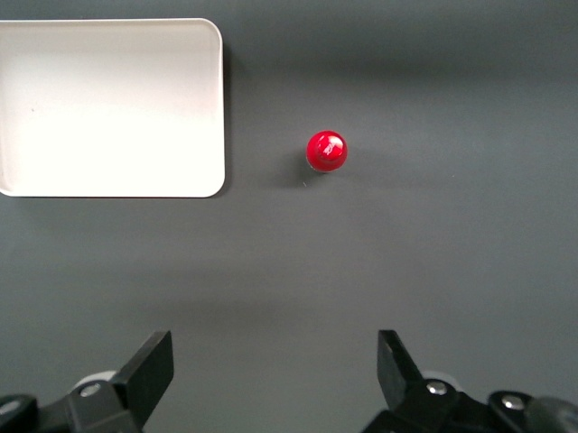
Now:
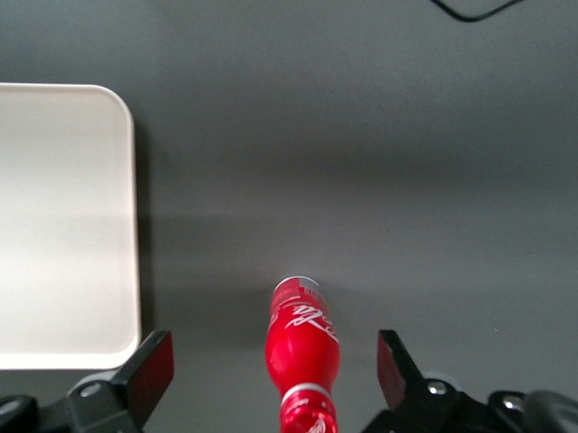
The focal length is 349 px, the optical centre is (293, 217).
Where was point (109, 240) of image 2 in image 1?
[206, 118]
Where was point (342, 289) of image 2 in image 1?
[353, 149]
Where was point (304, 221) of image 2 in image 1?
[328, 104]
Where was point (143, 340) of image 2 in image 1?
[225, 183]
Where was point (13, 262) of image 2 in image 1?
[148, 133]
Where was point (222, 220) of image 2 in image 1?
[276, 104]
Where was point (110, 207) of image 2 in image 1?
[206, 96]
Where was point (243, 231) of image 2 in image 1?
[289, 111]
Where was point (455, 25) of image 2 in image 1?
out of view
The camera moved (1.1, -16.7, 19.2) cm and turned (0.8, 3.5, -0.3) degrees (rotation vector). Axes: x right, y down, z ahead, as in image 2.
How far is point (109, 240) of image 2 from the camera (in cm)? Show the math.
In image 1: (206, 118)
Lens distortion: small
With the camera's turn undone = (206, 118) rotated by (-0.8, -3.5, 0.3) degrees = (184, 121)
Disparity in y = 121 - 240 = -119 px
Pixels from centre = 121 - 217 = -96 px
Depth = (focal length · move down - pixels from centre · move ahead) / disparity = (349 · (-16.7) - (-96) · 19.2) / (-119) = (-5828.3 - (-1843.2)) / (-119) = -3985.1 / (-119) = 33.5 cm
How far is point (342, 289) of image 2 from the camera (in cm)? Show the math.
In image 1: (353, 149)
Lens distortion: small
With the camera's turn undone = (353, 149) rotated by (-0.8, -3.5, 0.3) degrees = (331, 155)
Disparity in y = 155 - 289 = -134 px
Pixels from centre = 155 - 217 = -62 px
Depth = (focal length · move down - pixels from centre · move ahead) / disparity = (349 · (-16.7) - (-62) · 19.2) / (-134) = (-5828.3 - (-1190.4)) / (-134) = -4637.9 / (-134) = 34.6 cm
